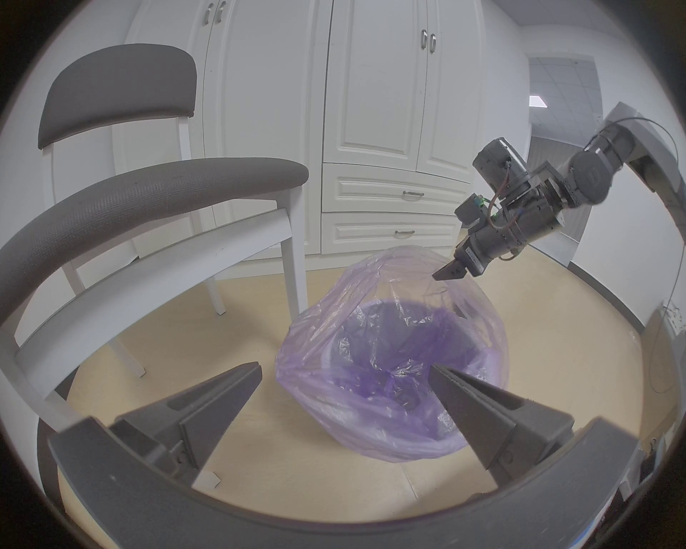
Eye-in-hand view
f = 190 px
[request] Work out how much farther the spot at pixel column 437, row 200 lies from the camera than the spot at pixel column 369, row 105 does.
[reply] 0.282 m
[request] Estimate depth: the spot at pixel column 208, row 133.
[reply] 0.416 m
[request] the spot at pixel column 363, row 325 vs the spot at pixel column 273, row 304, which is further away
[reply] the spot at pixel column 273, row 304
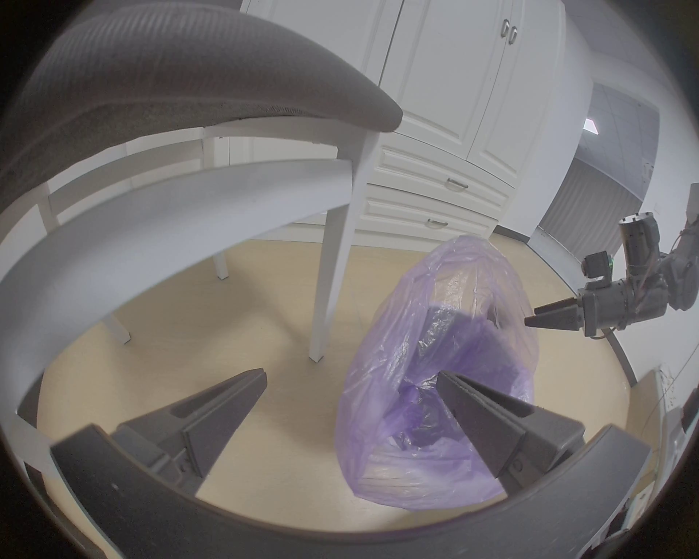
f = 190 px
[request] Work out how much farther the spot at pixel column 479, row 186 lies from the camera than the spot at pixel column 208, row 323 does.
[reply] 0.254 m
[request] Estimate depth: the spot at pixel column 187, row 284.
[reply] 0.450 m
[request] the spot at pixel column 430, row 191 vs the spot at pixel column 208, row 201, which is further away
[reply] the spot at pixel column 430, row 191
